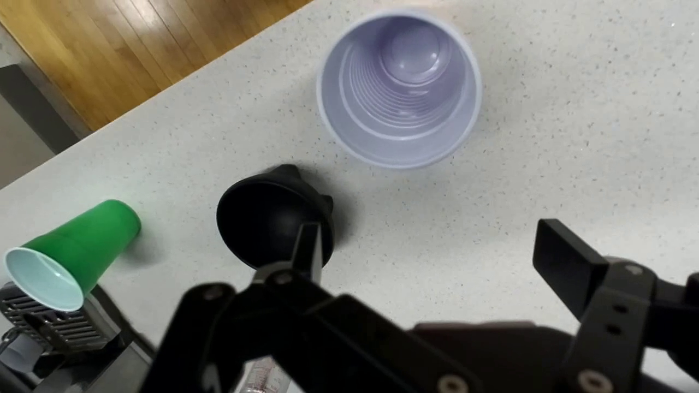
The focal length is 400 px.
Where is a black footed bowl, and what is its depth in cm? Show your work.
Pixel: (268, 213)
Endpoints: (216, 219), (332, 213)
Span in the image = √((332 - 216)² + (219 - 213)²) = 116 px
Actual span ≈ 12.0 cm
Depth = focal length · actual span / span in the image = 400 · 12.0 / 116 = 41.4 cm
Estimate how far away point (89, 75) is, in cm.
146.2
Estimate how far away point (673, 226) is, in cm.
36.6
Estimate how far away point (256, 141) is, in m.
0.42
